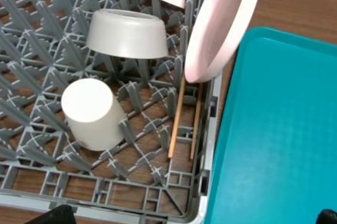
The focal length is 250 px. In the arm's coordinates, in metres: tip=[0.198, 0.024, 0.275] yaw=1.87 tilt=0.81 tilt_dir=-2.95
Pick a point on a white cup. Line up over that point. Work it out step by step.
White cup: pixel (92, 113)
Going straight down, the gripper lands at: (176, 220)
Offset right in the image ≈ -0.099 m
Offset up in the image ≈ 0.111 m
Image right, in the arm's axes = (cos(yaw), sin(yaw)) = (cos(1.87), sin(1.87)) = (-0.295, 0.956)
Image up, in the arm's axes = (-sin(yaw), cos(yaw)) = (-0.956, -0.295)
Move = offset right × image right + offset up × image up = -0.099 × (-0.295, 0.956) + 0.111 × (-0.956, -0.295) = (-0.077, -0.127) m
Target = tip + move = (0.198, 0.024) + (-0.077, -0.127) = (0.121, -0.103) m
Length of the move = √((-0.077)² + (-0.127)²) = 0.149 m
Lined up to begin with (within 0.02 m)? 0.149 ≥ 0.02, so no
